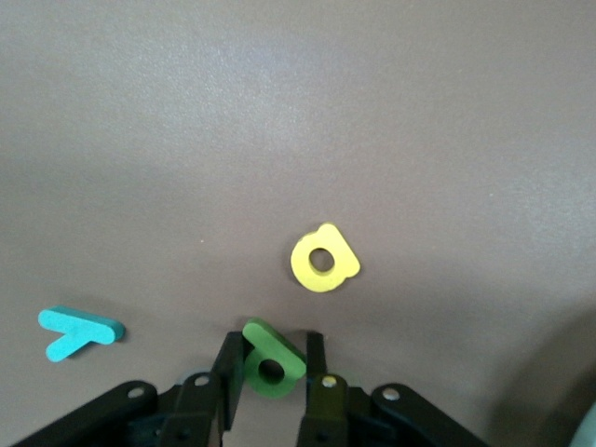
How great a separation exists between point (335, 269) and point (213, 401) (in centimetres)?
6.7

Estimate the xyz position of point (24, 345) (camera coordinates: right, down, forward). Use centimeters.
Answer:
(-12.8, 5.6, 16.5)

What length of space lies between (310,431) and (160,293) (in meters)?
0.099

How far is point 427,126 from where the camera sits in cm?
14.9

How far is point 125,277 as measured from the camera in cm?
16.0

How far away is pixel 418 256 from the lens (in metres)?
0.153

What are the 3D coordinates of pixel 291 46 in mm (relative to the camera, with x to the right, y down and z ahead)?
(-4, -75, 150)

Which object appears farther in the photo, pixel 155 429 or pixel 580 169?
pixel 580 169

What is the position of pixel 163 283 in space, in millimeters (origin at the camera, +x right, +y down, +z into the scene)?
(-61, 26, 160)

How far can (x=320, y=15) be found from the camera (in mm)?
149

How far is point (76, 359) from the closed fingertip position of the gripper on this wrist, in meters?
0.092

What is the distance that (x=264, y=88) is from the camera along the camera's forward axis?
15.2 centimetres

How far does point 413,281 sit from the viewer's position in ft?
0.506

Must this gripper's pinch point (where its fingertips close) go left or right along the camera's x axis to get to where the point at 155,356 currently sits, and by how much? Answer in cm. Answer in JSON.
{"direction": "left", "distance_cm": 5.5}

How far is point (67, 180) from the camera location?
15.9 cm

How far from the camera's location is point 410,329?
15.6 cm

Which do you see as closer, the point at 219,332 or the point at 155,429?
the point at 155,429

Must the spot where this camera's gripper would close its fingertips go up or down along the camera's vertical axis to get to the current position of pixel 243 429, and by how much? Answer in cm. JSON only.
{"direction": "down", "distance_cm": 3.3}

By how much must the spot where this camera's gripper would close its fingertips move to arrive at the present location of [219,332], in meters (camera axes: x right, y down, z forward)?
(-0.025, -0.012, -0.004)

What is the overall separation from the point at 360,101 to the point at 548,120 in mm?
77

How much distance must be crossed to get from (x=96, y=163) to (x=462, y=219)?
0.160m

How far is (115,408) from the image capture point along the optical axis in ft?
0.338

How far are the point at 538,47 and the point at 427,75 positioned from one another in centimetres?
4.6

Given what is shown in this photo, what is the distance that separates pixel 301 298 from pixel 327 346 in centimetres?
2.4
